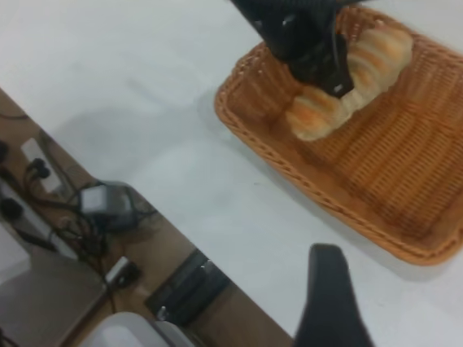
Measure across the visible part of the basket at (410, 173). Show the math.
True size ≈ 21.5 cm
Edge pixels: (321, 206), (429, 39)
Size in pixels = sqrt((429 - 321)^2 + (206 - 39)^2) = 199 px
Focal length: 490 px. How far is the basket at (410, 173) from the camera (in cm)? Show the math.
Distance from the camera = focal length * true size / size in pixels = 490 * 21.5 / 199 = 52.9 cm
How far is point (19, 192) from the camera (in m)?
2.016
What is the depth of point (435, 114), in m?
0.563
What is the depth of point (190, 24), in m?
0.738
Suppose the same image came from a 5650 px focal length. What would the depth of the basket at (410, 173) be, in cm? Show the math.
Distance from the camera = focal length * true size / size in pixels = 5650 * 21.5 / 199 = 610.4 cm
